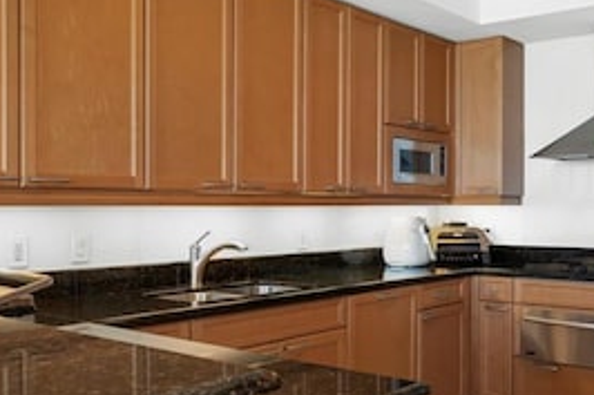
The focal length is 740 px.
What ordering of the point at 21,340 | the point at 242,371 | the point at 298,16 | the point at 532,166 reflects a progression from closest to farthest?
1. the point at 242,371
2. the point at 21,340
3. the point at 298,16
4. the point at 532,166

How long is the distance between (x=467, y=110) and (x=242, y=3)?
1.84m

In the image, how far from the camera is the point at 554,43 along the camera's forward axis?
4.44m

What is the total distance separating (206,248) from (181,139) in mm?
735

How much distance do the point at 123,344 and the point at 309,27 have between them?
277 cm

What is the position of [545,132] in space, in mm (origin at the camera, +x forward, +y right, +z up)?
(4478, 1564, 405)

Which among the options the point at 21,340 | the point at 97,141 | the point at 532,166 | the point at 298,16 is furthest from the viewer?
the point at 532,166

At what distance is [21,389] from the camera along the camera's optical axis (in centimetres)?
79

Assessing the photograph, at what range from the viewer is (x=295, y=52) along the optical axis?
3.51m

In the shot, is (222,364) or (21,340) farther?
(21,340)

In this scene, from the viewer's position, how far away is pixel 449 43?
4521 mm

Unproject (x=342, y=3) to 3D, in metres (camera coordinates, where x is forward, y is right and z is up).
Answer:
(3.77, 0.24, 0.99)

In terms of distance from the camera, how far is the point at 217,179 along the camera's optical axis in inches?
124

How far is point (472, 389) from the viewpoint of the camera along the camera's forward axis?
4.11m

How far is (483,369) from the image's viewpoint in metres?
4.06

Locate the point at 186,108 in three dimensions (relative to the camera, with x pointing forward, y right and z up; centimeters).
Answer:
(302, -43, 36)

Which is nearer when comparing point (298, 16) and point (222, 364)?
point (222, 364)

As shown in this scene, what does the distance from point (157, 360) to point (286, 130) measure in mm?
2600

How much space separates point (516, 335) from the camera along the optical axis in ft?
12.8

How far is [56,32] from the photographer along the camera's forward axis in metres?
2.61

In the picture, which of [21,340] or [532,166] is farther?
[532,166]

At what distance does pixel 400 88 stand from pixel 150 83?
1688mm

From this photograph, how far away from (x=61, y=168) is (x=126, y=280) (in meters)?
0.72
